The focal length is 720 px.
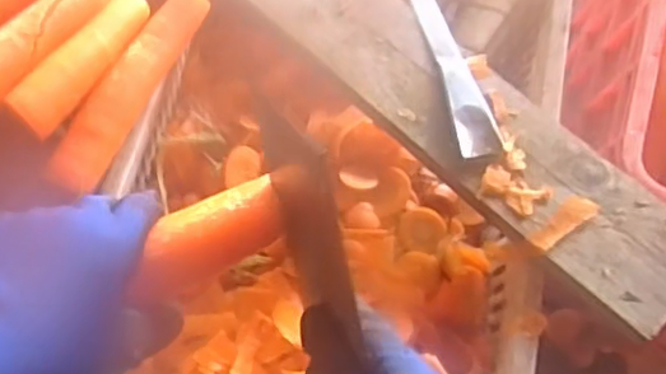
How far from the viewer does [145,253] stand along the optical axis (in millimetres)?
340

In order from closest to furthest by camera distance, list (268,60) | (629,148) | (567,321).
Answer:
(629,148)
(268,60)
(567,321)

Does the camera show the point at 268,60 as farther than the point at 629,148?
Yes

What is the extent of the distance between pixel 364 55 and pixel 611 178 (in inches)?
8.42

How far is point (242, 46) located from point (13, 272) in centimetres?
49.7

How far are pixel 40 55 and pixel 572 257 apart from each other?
0.442 metres

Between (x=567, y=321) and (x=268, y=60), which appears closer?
(x=268, y=60)

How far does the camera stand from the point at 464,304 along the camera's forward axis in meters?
0.639

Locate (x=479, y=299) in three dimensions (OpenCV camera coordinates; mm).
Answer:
(116, 92, 646)

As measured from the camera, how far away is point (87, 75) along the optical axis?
548 mm

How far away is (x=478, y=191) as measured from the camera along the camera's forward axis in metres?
0.594

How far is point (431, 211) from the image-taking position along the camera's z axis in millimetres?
670

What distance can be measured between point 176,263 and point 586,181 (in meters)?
0.377

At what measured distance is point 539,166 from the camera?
61.0 centimetres

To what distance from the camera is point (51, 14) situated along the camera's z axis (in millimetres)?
546

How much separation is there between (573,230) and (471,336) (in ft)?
0.392

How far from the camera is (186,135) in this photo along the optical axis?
68.2 centimetres

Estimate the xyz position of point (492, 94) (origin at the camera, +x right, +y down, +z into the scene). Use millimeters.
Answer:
(126, -78, 622)

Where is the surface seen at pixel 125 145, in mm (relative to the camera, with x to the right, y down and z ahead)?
(-173, -34, 573)

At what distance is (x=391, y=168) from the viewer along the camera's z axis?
68.8 centimetres

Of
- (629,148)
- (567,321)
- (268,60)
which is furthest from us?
(567,321)

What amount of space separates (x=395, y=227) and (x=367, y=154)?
75 mm
